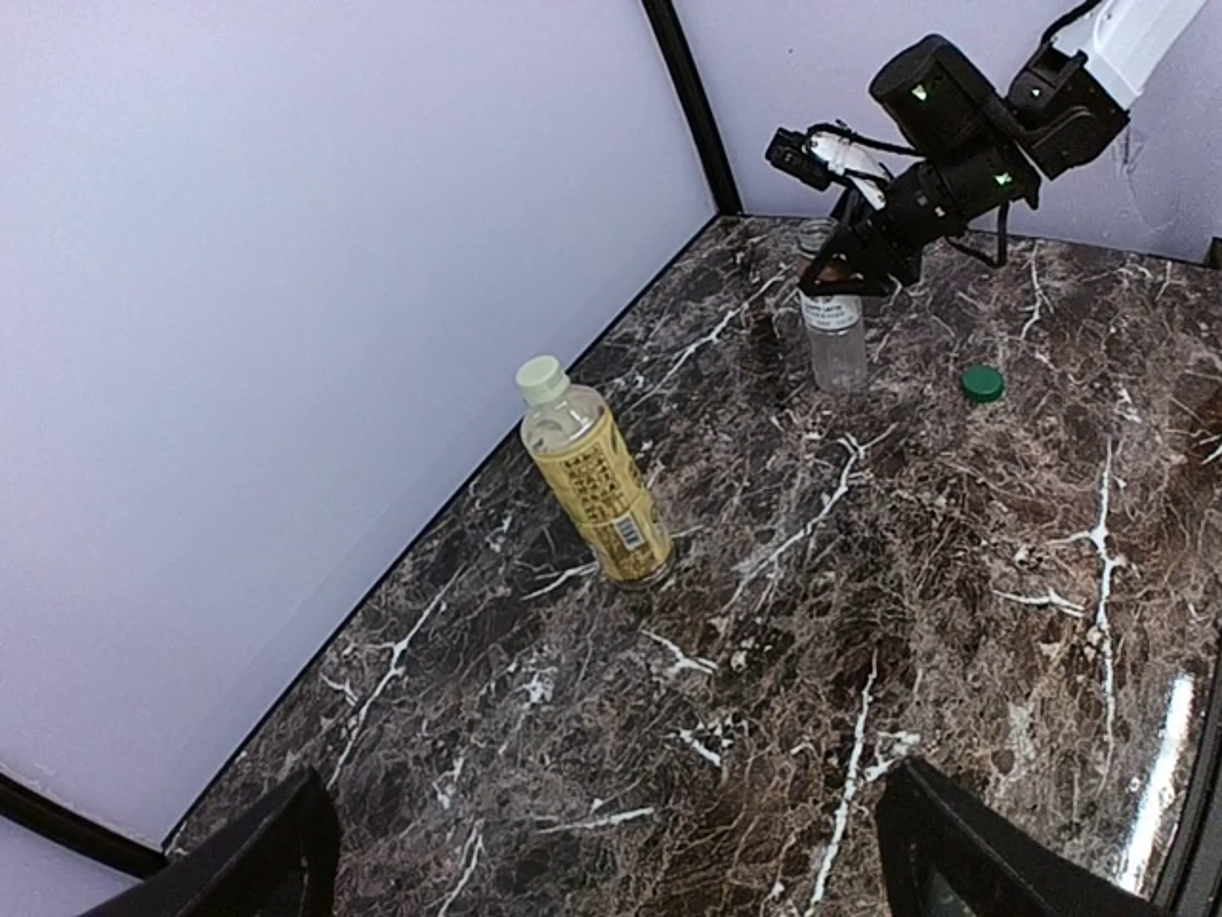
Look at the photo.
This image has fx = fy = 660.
Q1. Which way would you flick the green cap at x=982, y=383, right or left from the camera's view, to widen its gap to the bottle at x=569, y=434?
A1. right

Q2. If someone named the wrong side of the bottle at x=569, y=434 for the green cap at x=982, y=383 from the camera's view, which side would a correction say: left or right?
A2. right

